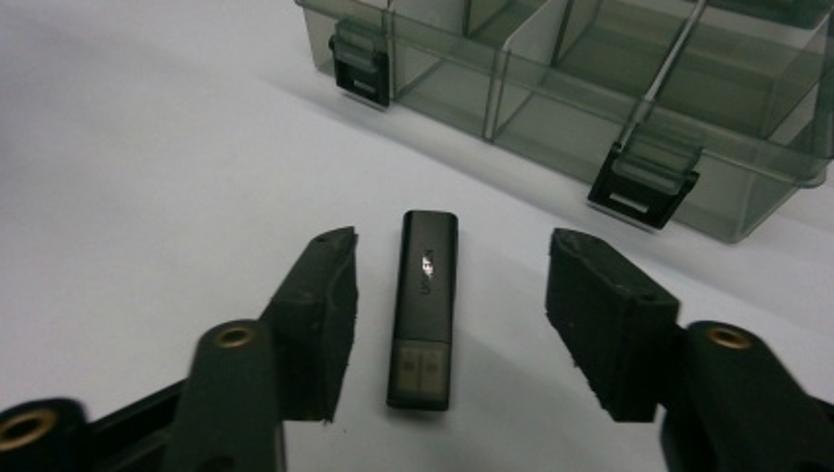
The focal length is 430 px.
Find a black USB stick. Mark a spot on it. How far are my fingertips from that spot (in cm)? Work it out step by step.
Where the fingertips would meet: pixel (449, 268), depth ≈ 11.2 cm
Black USB stick: pixel (423, 303), depth ≈ 12.0 cm
Ahead = object depth - fingertip depth = 12.0 - 11.2 = 0.8 cm
Right of the fingertips ≈ -0.7 cm
Down from the fingertips ≈ 1.1 cm
Total distance = sqrt(ahead^2 + right^2 + down^2) = sqrt(0.8^2 + (-0.7)^2 + 1.1^2) = 1.5 cm
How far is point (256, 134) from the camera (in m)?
0.178
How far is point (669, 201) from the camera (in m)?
0.138
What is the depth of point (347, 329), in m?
0.083
